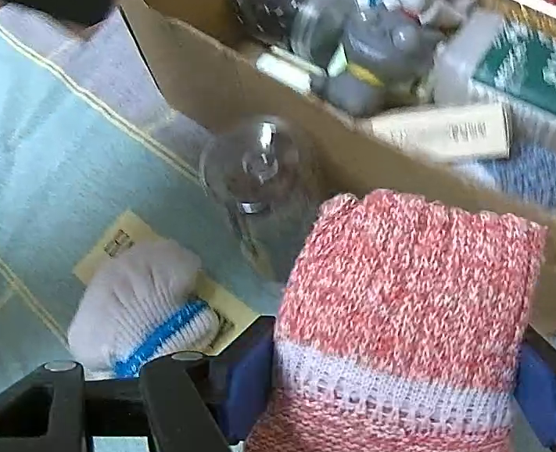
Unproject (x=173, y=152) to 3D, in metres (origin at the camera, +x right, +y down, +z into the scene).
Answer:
(-0.067, -0.046, 0.367)

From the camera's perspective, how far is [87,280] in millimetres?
336

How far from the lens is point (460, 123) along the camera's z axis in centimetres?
27.4

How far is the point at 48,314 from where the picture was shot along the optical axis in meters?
0.33

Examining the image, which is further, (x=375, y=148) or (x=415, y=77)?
(x=415, y=77)

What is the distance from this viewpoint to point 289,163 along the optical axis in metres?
0.24

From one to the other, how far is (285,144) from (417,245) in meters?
0.13

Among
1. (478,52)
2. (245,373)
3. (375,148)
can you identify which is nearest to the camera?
(245,373)

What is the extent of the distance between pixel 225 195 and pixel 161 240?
8.4cm

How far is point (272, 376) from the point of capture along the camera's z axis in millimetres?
124

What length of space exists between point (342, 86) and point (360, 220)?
20.3 cm

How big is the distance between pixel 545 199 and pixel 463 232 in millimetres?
167

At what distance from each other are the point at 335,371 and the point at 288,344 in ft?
0.04

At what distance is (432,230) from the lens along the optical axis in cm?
12.7

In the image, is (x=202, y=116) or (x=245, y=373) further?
(x=202, y=116)

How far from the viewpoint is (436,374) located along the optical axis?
0.371 feet

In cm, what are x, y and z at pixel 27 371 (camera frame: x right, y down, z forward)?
(-15.0, 8.5, 31.5)

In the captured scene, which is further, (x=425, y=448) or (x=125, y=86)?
(x=125, y=86)

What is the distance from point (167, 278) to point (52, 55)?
0.847 ft

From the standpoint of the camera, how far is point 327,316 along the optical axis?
0.400ft

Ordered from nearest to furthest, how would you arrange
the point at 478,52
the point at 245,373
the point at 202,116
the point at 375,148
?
the point at 245,373
the point at 375,148
the point at 478,52
the point at 202,116

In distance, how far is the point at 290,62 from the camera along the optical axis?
36.0 cm

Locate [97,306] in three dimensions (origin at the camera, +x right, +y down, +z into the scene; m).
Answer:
(-0.091, 0.040, 0.279)
